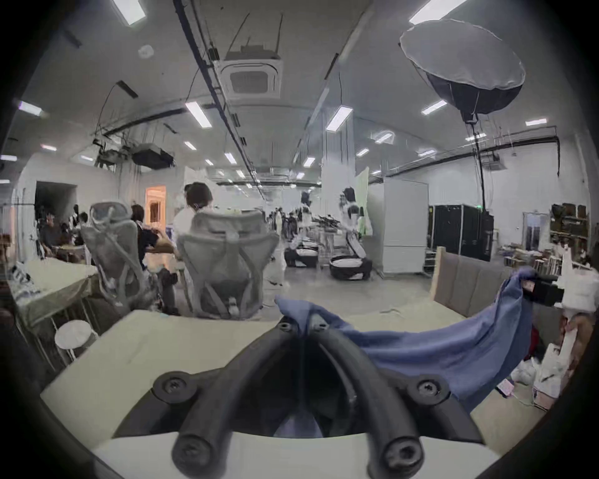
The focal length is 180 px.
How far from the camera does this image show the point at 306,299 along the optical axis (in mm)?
2150

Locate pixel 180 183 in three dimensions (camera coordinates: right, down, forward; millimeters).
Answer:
(-4295, -2042, 5225)

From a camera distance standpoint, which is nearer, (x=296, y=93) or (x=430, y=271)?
(x=430, y=271)

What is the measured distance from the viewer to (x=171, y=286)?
1.235 metres

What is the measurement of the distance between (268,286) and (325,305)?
0.947 m

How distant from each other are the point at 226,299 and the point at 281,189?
6793 mm

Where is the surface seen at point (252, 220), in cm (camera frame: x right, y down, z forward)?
(-22.0, -9.2, 80.3)

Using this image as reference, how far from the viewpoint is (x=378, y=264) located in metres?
3.043

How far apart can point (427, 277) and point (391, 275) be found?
763 millimetres

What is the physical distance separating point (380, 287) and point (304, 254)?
159.4 cm

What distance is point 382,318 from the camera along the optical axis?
85.7cm

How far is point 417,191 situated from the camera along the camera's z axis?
2697mm

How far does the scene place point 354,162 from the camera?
17.956ft

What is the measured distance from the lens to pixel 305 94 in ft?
13.389

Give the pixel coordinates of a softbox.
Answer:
(463, 61)

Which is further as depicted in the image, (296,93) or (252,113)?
(252,113)

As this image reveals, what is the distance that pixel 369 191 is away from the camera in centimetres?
343.3

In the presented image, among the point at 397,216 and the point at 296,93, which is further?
the point at 296,93
